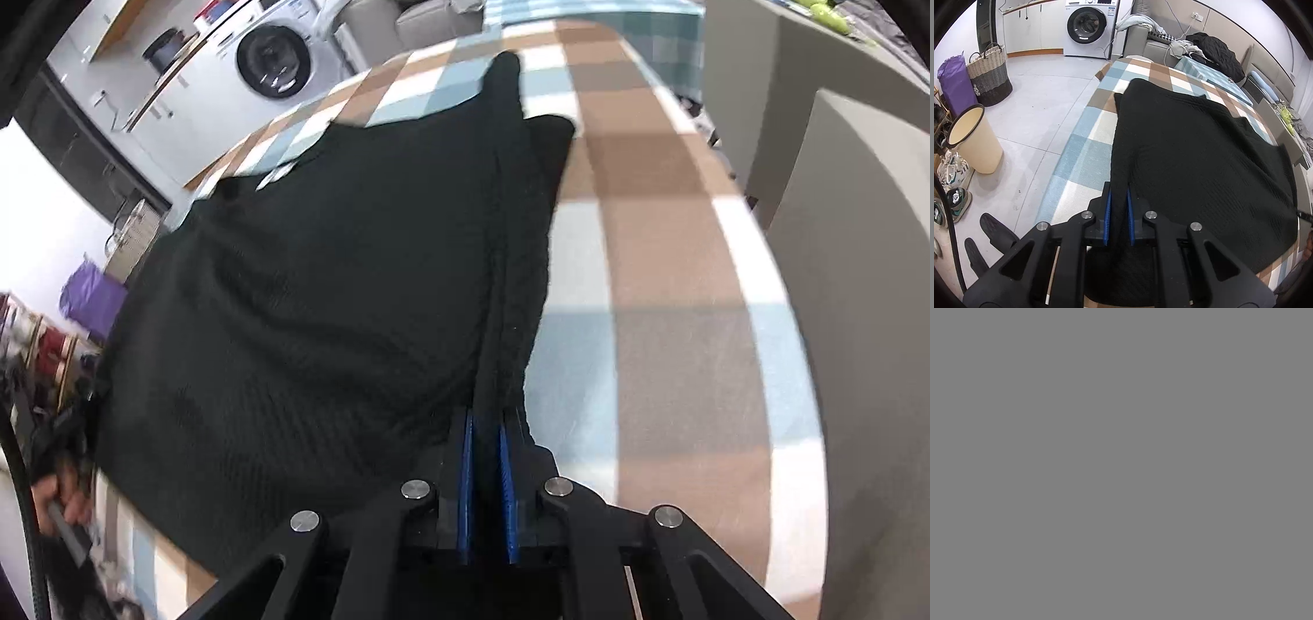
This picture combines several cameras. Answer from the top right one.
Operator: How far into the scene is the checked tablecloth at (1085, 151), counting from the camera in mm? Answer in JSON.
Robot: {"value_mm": 199}
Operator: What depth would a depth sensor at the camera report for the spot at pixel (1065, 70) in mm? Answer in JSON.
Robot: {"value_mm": 1410}
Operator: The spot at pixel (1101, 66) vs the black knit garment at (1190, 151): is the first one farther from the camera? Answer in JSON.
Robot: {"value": true}
